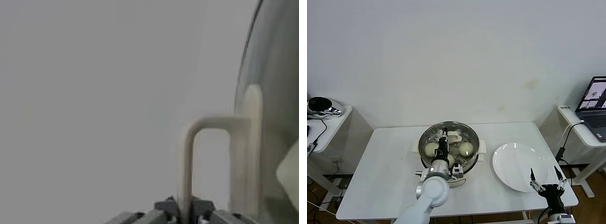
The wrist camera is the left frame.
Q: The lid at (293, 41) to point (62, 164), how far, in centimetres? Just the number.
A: 37.3
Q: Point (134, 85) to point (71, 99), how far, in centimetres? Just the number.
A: 9.7
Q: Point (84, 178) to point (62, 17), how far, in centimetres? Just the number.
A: 24.5
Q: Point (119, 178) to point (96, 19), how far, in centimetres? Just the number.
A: 24.3
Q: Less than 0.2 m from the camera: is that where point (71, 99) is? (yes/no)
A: no
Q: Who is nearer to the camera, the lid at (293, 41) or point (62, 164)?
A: lid at (293, 41)
